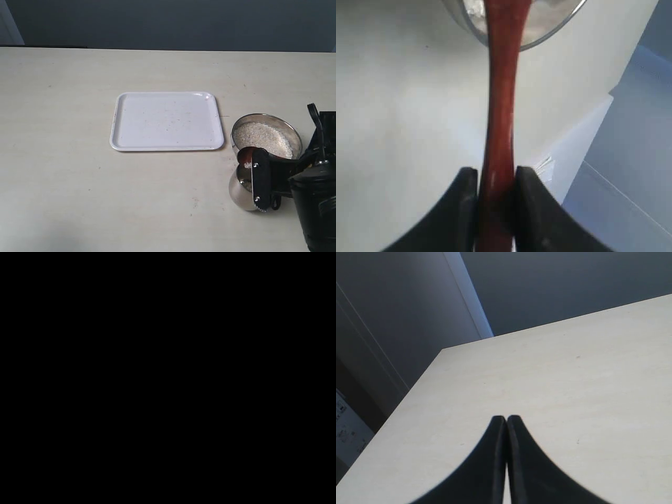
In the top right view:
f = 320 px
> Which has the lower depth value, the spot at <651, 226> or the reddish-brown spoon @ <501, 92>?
the reddish-brown spoon @ <501, 92>
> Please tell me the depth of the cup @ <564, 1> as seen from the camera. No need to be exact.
21cm
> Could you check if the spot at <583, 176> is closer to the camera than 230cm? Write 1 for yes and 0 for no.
1
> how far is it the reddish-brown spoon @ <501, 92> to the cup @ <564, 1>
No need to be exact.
14cm
